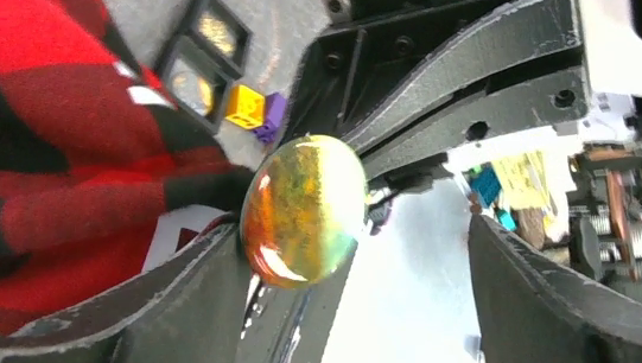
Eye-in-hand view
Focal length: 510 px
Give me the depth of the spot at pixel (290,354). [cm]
Roughly 52.4 cm.

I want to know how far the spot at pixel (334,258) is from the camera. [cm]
Roughly 14.5 cm.

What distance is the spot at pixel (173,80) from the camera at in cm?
Roughly 45.8 cm.

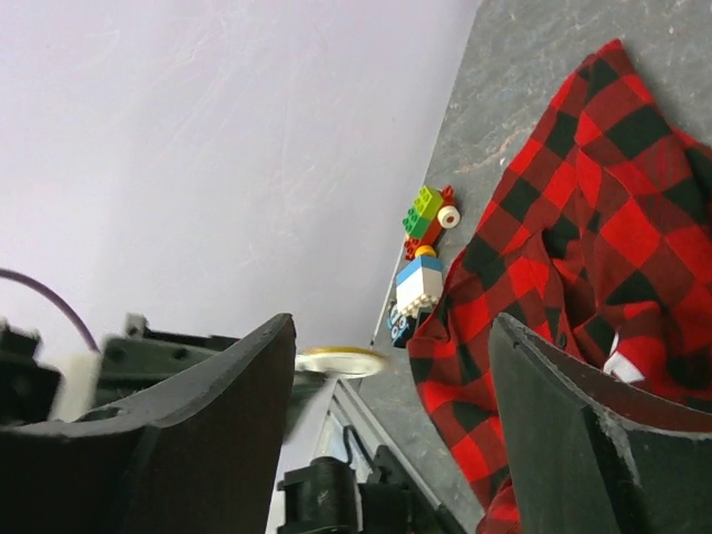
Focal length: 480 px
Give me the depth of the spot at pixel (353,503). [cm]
Roughly 49.5 cm.

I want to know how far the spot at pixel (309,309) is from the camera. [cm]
Roughly 80.4 cm.

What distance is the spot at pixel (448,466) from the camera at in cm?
Roughly 51.7 cm.

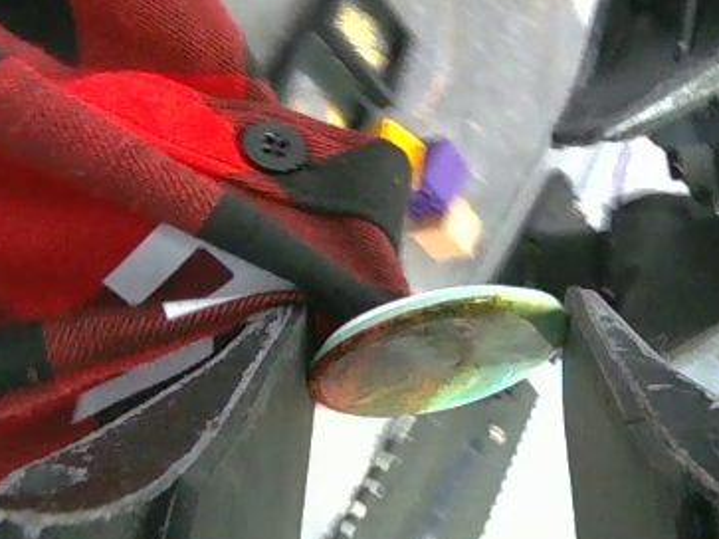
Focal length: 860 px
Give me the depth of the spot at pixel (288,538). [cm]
Roughly 12.0 cm.

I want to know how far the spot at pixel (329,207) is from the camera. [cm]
Roughly 16.0 cm.

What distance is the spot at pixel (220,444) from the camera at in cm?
Roughly 8.5 cm.

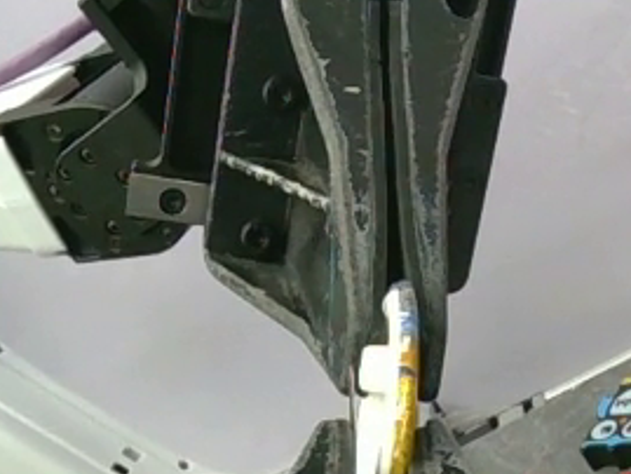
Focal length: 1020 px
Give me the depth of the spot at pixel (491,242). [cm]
Roughly 76.7 cm.

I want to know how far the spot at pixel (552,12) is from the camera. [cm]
Roughly 69.7 cm.

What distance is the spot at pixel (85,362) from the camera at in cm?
Roughly 83.2 cm.

